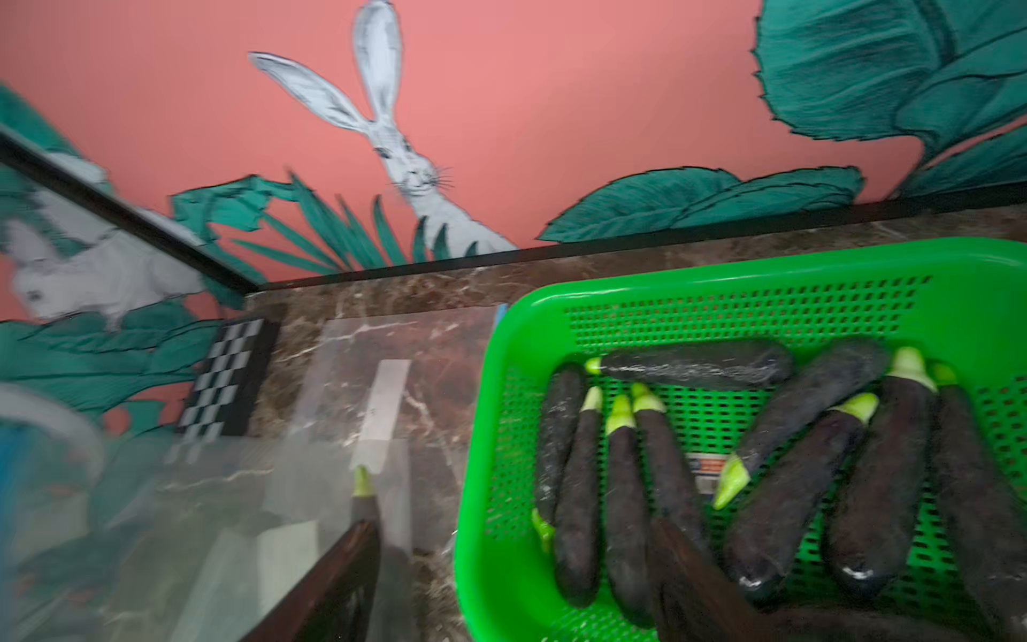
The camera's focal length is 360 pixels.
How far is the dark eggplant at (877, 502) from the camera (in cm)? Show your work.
Real size ~ 16.6 cm
Opposite edges: (850, 595), (921, 355)
Apparent size = sqrt((921 - 850)**2 + (595 - 355)**2) = 250 px
Depth = focal length * real size / apparent size = 360 * 16.6 / 250 = 23.9 cm
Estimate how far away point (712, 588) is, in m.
0.069
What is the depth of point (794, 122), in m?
0.310
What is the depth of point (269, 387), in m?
0.584
